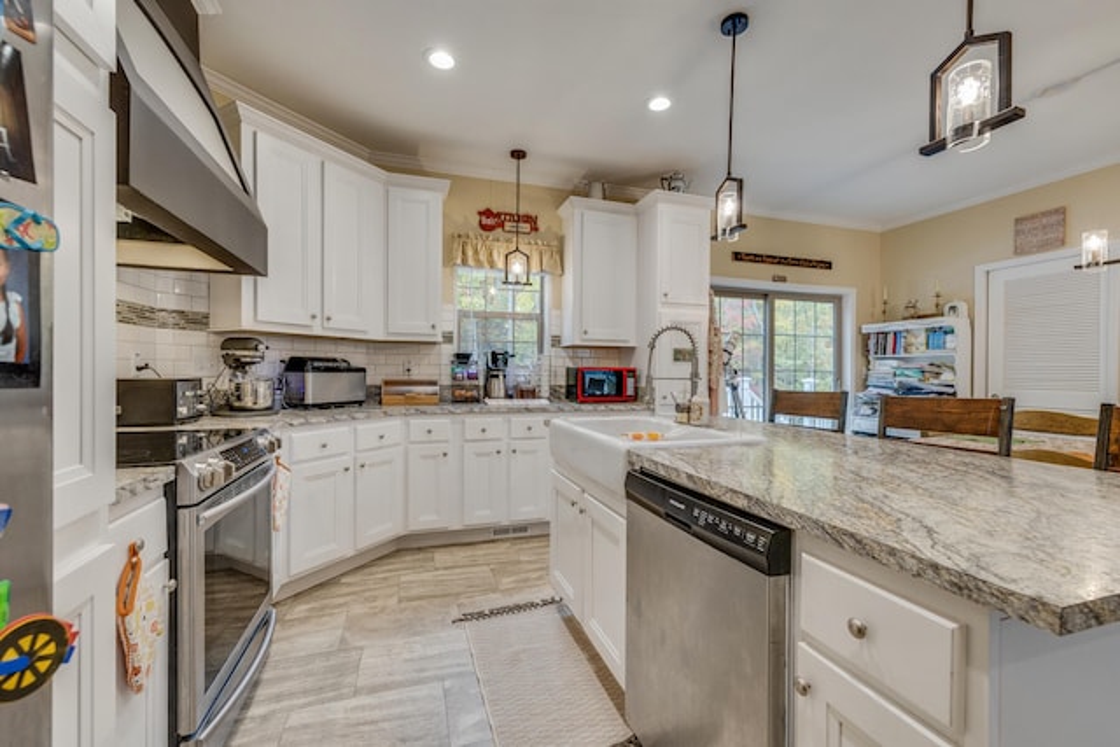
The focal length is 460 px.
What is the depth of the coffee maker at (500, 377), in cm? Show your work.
Edges: (499, 350), (496, 399)
Real span ≈ 38.1 cm
Span in the image = √((499 - 496)² + (399 - 350)²) = 49 px
Depth = focal length · real span / span in the image = 460 · 38.1 / 49 = 357.7 cm
